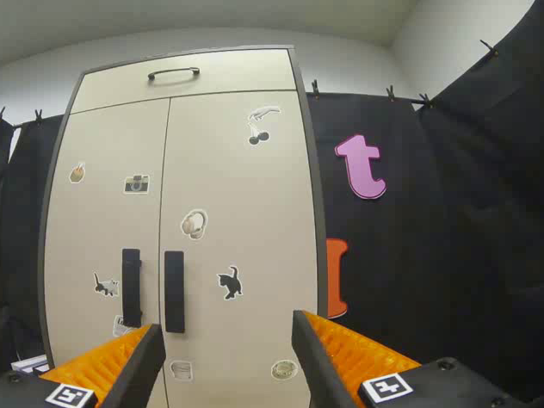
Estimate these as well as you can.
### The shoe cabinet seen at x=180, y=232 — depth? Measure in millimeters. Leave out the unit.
435

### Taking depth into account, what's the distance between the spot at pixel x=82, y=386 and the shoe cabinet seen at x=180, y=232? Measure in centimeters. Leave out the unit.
38.5

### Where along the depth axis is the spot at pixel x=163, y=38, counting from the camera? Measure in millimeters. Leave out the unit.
1861

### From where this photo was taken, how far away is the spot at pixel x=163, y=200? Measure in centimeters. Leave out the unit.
44.9

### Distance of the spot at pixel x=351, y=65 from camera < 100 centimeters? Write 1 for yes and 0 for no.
0

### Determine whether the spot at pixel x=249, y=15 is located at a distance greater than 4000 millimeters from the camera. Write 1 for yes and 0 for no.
0

